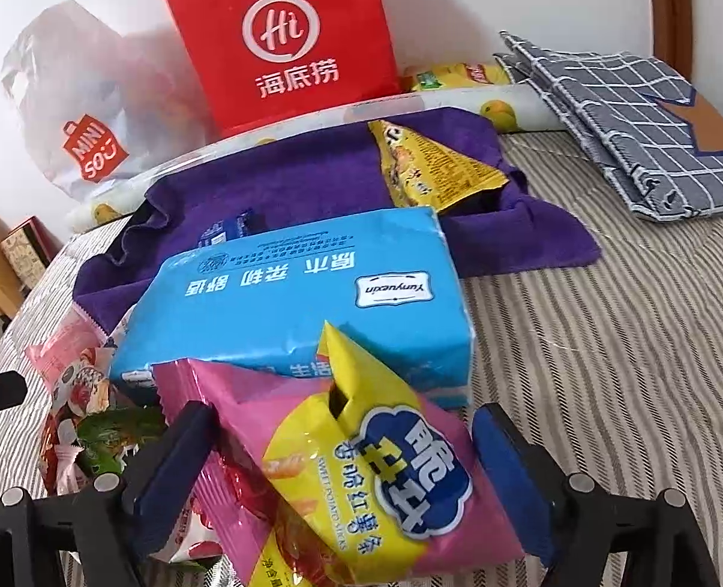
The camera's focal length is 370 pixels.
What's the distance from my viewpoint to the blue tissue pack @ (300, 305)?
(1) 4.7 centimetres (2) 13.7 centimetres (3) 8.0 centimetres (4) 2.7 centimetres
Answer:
2
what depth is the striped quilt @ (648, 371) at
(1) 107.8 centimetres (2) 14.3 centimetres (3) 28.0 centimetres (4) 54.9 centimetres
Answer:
2
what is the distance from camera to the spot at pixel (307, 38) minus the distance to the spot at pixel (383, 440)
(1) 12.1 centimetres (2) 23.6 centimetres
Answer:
2
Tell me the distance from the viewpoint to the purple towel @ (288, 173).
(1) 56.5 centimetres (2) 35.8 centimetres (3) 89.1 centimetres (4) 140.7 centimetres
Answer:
2
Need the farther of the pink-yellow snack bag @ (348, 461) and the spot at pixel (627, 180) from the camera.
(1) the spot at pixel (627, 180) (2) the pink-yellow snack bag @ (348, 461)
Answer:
1
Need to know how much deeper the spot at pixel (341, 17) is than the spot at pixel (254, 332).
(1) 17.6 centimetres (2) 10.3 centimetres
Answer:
1
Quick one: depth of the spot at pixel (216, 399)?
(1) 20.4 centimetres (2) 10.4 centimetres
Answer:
2
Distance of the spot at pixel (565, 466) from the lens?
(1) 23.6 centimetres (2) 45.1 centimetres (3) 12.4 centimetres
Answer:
3
